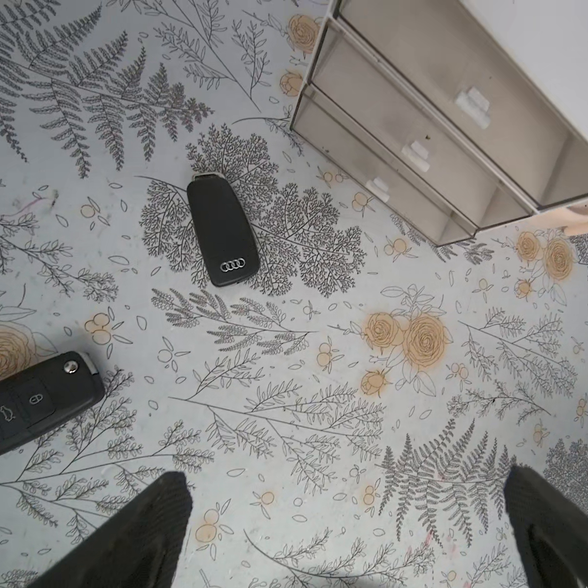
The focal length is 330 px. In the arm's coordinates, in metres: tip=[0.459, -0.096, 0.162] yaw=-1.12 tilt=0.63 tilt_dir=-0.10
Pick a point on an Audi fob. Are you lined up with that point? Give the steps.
Audi fob: pixel (224, 231)
Spot straight below the gripper: (267, 383)
Offset right in the picture ~ -0.032 m
Offset up in the picture ~ 0.095 m
Picture right, in the arm's axes = (cos(yaw), sin(yaw)) = (cos(-1.12), sin(-1.12)) = (0.436, -0.900)
Picture up, in the arm's axes = (-sin(yaw), cos(yaw)) = (0.900, 0.436)
Move = offset right * picture right + offset up * picture up = -0.032 * (0.436, -0.900) + 0.095 * (0.900, 0.436) = (0.072, 0.070) m
Target = tip + move = (0.459, -0.096) + (0.072, 0.070) = (0.531, -0.026) m
Length of the move = sqrt(0.072**2 + 0.070**2) = 0.100 m
Lined up (within 0.02 m)? 0.100 >= 0.02, so no
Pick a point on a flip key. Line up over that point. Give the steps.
Flip key: pixel (26, 405)
Spot straight below the gripper: (267, 383)
Offset right in the picture ~ -0.130 m
Offset up in the picture ~ 0.000 m
Picture right, in the arm's axes = (cos(yaw), sin(yaw)) = (cos(-1.12), sin(-1.12)) = (0.436, -0.900)
Picture up, in the arm's axes = (-sin(yaw), cos(yaw)) = (0.900, 0.436)
Move = offset right * picture right + offset up * picture up = -0.130 * (0.436, -0.900) + 0.000 * (0.900, 0.436) = (-0.057, 0.117) m
Target = tip + move = (0.459, -0.096) + (-0.057, 0.117) = (0.402, 0.021) m
Length of the move = sqrt((-0.057)**2 + 0.117**2) = 0.130 m
Lined up before moving (within 0.02 m)? 0.130 >= 0.02, so no
